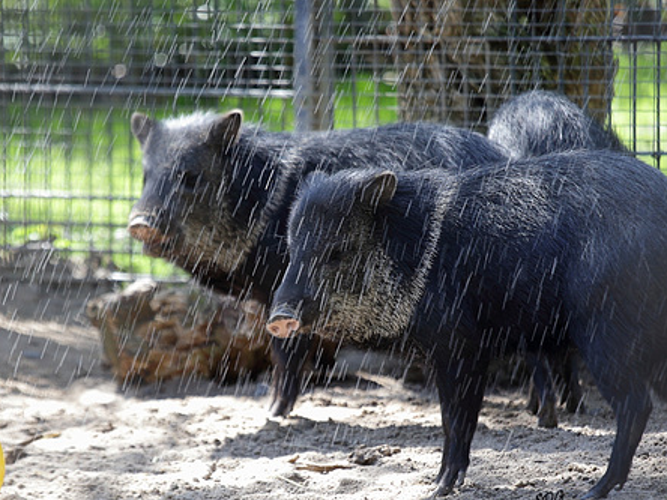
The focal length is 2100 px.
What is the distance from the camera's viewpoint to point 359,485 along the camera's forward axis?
7.69 metres

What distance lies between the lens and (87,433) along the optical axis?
9.43 m

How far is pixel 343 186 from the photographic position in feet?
25.5

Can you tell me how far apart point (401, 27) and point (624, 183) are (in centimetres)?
460

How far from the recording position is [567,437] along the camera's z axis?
28.8 feet

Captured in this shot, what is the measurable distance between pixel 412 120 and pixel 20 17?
143 inches

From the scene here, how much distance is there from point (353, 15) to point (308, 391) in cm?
488

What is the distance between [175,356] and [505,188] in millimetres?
3811

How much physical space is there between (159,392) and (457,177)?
3.40 meters

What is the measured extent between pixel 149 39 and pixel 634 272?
9643 millimetres

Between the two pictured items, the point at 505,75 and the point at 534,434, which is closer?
the point at 534,434

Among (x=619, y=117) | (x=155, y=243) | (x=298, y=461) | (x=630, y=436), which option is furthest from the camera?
(x=619, y=117)

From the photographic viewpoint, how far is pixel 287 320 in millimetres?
7333

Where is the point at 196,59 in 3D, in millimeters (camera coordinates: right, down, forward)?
(-928, -1289, 14154)

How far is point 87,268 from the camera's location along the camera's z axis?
14335mm

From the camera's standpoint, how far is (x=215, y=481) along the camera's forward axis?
8.00 m

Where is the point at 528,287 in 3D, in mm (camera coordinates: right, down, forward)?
(683, 132, 7382)

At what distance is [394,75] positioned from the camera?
1229 centimetres

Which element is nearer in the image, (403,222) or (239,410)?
(403,222)

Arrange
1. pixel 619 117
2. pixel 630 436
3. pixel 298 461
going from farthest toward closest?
pixel 619 117
pixel 298 461
pixel 630 436

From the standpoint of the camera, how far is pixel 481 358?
7.59m

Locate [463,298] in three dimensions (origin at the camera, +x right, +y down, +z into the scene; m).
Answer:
(0.47, 0.17, 7.55)

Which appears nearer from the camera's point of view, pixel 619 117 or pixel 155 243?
pixel 155 243
